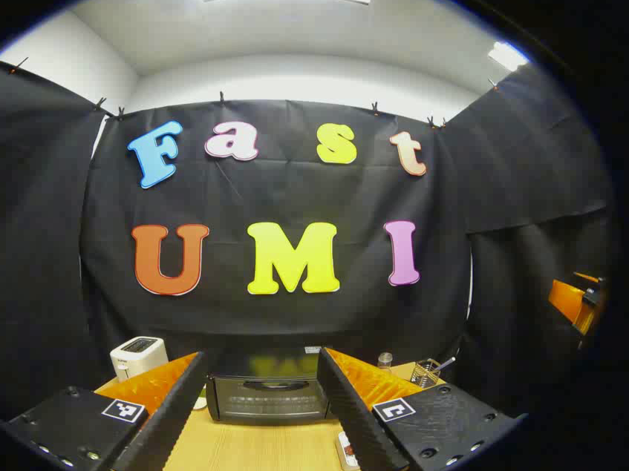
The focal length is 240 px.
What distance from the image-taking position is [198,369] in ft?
0.349

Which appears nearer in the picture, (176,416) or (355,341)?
(176,416)

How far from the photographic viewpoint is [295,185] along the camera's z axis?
0.925m

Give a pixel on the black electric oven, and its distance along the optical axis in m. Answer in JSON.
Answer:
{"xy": [267, 399], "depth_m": 0.406}

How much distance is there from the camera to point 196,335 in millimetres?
692

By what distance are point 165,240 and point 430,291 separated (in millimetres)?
1096

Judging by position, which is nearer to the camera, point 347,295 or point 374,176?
point 347,295

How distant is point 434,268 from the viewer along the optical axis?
0.949 m

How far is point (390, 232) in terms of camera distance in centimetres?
94.0

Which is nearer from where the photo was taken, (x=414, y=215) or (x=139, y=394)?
(x=139, y=394)

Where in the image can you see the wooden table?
(246, 462)

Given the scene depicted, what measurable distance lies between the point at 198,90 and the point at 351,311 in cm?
152.8

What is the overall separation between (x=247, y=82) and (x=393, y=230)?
1252 mm

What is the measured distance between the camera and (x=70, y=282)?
0.481 m

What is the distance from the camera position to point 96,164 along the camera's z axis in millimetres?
636

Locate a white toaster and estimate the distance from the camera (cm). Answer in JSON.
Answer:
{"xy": [137, 354], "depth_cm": 44.3}

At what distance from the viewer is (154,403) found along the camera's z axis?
2.23 inches

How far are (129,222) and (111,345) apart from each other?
0.585 metres

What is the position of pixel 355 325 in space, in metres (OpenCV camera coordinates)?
(0.168, 0.382, 0.835)

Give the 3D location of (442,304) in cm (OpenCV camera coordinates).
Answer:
(60.3, 33.2, 92.9)
